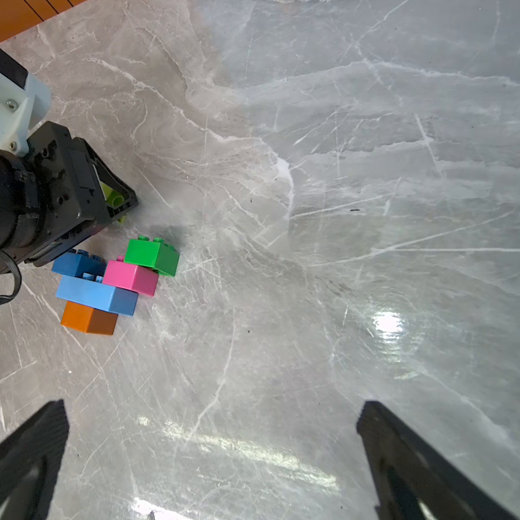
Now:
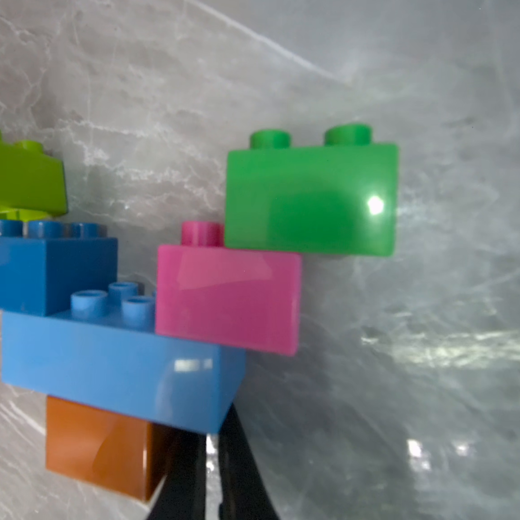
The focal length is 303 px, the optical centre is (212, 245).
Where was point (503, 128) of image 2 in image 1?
[200, 229]
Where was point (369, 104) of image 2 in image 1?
[174, 216]
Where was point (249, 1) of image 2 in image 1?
[156, 179]
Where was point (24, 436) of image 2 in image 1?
[42, 309]
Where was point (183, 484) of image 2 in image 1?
on the gripper
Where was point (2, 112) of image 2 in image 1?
hidden
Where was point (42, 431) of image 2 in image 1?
[49, 308]
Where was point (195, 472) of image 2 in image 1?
on the gripper
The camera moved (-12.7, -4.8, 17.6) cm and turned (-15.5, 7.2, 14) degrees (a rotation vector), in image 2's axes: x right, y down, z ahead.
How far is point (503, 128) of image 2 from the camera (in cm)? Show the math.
In image 1: (200, 229)
Lens distortion: small, but non-square pixels can throw off triangulation
Estimated depth ~ 7.5 cm
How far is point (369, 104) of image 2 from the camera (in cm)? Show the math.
In image 1: (174, 216)
Lens distortion: small, but non-square pixels can throw off triangulation
Estimated depth ~ 8.4 cm
